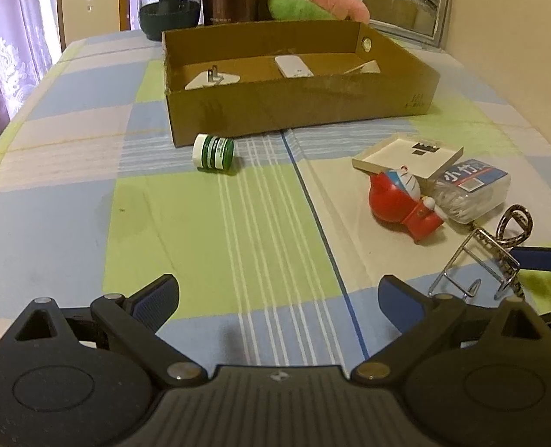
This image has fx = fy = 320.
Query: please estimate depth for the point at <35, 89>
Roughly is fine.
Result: 394 millimeters
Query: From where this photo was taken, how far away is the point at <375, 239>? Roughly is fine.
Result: 256 millimeters
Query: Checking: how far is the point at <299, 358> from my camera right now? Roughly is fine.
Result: 193 millimeters
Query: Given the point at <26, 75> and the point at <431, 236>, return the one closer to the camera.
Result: the point at <431, 236>
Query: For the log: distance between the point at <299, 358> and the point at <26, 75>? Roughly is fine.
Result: 1821 millimeters
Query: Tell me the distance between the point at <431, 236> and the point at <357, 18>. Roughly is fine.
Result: 498 millimeters
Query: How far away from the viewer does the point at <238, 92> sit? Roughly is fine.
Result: 288 millimeters
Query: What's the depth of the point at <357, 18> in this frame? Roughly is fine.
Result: 532 millimeters
